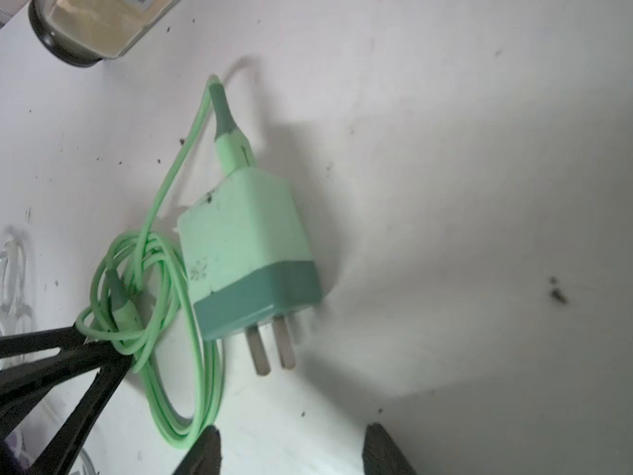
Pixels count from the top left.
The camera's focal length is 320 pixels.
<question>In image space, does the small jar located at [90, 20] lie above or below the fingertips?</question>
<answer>Above</answer>
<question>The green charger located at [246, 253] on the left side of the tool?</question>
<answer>Yes</answer>
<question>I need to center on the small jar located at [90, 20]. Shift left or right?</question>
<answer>left</answer>
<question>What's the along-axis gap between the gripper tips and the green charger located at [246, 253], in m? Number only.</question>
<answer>0.025</answer>
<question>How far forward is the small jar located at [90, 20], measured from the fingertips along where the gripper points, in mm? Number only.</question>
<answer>154</answer>
